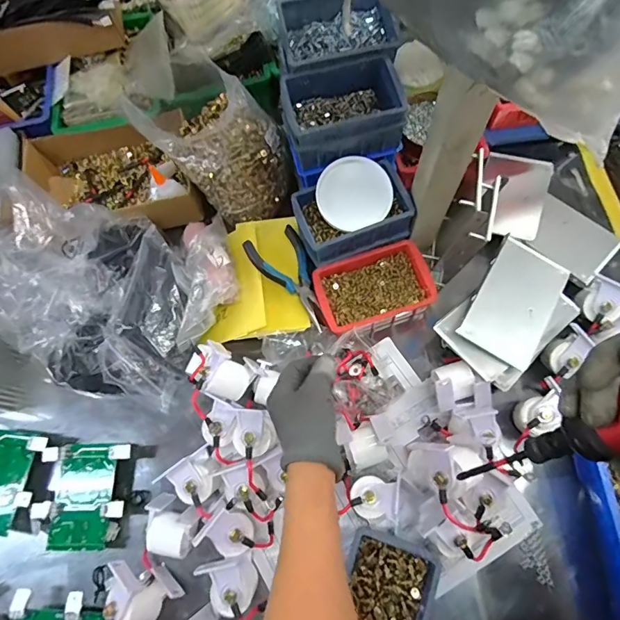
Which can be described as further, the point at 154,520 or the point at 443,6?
the point at 154,520

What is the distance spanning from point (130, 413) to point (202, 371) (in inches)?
6.08

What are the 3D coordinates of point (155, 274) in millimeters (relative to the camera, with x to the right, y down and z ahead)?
(-204, -47, 569)

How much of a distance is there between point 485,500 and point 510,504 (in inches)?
2.81

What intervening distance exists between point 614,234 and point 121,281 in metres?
0.696

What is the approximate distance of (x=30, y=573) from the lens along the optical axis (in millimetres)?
534

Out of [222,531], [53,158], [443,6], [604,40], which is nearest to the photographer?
[604,40]

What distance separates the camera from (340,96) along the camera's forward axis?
0.581 metres

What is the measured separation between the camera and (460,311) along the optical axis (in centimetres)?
54.1

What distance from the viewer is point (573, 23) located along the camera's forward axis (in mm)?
184

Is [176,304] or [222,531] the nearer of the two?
[222,531]

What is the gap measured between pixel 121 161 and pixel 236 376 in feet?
1.477

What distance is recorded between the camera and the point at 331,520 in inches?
14.59

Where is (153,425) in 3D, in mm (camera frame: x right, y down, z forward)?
(-215, 158, 590)

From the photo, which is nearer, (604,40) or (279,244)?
(604,40)

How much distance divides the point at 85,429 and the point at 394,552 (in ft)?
1.431

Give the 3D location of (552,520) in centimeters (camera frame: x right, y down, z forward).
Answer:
(28.4, 24.6, 50.5)

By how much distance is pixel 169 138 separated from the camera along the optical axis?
1.981 ft

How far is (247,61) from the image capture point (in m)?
0.683

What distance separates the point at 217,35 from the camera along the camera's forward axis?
67.6 cm

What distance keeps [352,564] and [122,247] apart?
0.490 metres

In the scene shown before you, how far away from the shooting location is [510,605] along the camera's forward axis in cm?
48.1

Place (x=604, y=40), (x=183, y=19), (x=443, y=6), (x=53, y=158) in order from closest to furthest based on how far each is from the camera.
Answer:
(x=604, y=40), (x=443, y=6), (x=183, y=19), (x=53, y=158)
